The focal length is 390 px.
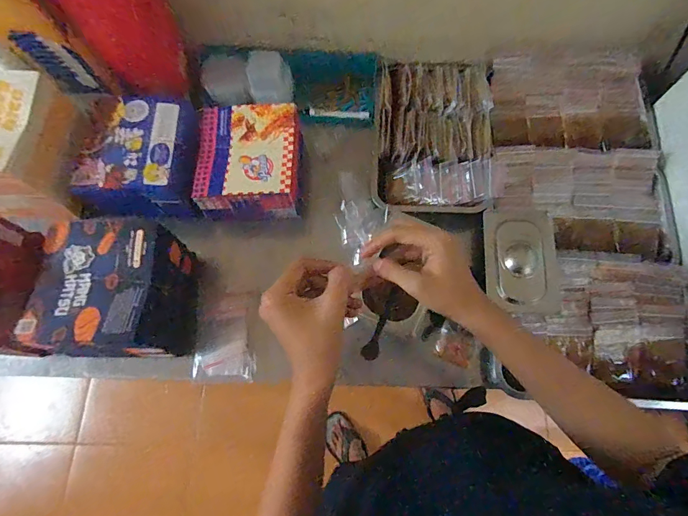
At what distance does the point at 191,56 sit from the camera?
0.728 meters

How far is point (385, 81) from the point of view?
70.3 cm

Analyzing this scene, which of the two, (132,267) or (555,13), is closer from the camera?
(132,267)

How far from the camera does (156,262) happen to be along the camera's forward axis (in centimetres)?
59.8

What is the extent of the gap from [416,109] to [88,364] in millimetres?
690

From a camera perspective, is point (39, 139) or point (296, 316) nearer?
point (296, 316)

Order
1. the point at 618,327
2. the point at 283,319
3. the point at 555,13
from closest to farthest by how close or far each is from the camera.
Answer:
the point at 283,319 → the point at 618,327 → the point at 555,13

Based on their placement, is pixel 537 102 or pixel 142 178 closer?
pixel 142 178

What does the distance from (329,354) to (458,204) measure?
1.319 ft

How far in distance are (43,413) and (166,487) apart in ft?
1.621

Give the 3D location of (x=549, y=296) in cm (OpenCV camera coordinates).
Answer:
(33.1, 6.2, 60.0)

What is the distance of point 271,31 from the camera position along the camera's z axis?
0.721 m

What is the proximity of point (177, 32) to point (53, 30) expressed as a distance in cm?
17.4

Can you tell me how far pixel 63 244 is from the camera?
1.961 feet

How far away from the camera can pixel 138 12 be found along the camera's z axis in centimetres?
66.3

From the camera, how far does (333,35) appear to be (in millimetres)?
723

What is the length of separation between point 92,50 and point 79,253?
336mm

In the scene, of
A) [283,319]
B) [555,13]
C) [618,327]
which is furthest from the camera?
[555,13]

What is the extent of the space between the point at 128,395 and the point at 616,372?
152.5 cm

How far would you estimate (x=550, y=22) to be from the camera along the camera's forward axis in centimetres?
68.0

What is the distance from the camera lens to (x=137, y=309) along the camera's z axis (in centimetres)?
57.9

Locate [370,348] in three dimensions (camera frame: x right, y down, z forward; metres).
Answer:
(0.036, 0.115, 0.493)

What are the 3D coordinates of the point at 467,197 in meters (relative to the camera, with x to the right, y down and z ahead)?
(0.213, -0.104, 0.655)
